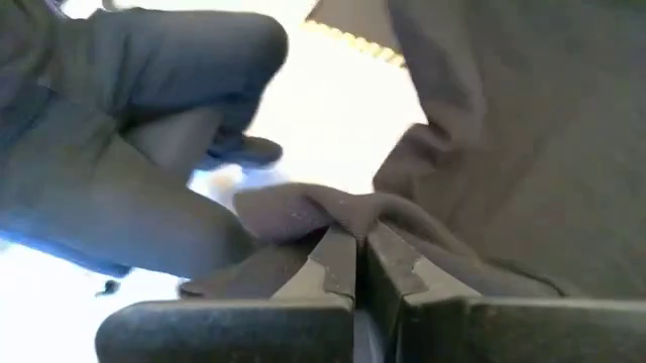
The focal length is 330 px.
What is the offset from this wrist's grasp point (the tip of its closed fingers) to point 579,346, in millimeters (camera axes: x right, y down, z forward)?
(18, -1, -74)

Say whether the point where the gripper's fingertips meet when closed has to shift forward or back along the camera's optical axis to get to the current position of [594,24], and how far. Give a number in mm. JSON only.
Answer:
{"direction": "forward", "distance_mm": 278}

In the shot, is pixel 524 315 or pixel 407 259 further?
pixel 407 259

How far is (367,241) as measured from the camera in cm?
8.6

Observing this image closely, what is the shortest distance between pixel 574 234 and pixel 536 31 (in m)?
0.248

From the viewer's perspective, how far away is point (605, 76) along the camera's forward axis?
361mm

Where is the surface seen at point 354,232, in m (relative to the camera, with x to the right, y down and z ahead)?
(0.009, 0.014, 0.090)

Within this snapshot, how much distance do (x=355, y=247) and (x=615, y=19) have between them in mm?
505

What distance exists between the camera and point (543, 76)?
0.367 m

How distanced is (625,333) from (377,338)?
0.056 meters

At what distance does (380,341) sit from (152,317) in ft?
0.197

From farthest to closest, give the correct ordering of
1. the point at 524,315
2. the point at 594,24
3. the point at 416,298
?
the point at 594,24
the point at 416,298
the point at 524,315

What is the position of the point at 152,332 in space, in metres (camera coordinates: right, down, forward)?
(-0.018, 0.016, 0.035)

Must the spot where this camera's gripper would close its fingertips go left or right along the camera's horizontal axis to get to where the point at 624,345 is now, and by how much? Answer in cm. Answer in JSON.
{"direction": "right", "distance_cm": 2.2}

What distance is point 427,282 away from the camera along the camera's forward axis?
63mm

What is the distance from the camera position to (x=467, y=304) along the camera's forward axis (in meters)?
0.040

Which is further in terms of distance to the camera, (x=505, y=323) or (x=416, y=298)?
(x=416, y=298)

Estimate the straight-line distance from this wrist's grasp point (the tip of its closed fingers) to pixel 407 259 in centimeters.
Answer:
3.7

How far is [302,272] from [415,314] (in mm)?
24

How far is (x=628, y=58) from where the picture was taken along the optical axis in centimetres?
36.7

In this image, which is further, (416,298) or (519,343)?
(416,298)

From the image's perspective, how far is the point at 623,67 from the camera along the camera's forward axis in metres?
0.364

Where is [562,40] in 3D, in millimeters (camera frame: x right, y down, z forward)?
(286, -167, 383)

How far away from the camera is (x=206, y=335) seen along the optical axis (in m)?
0.035

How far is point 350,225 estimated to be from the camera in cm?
9.4

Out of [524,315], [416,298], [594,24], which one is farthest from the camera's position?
[594,24]
